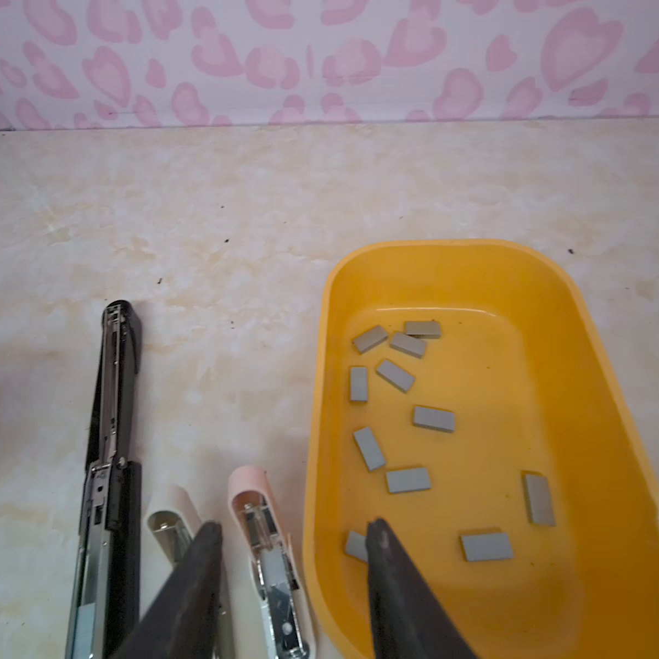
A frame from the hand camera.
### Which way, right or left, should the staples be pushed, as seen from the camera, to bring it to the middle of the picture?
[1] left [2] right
1

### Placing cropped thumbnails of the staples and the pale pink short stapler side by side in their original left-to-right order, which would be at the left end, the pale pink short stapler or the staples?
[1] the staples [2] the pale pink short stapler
2

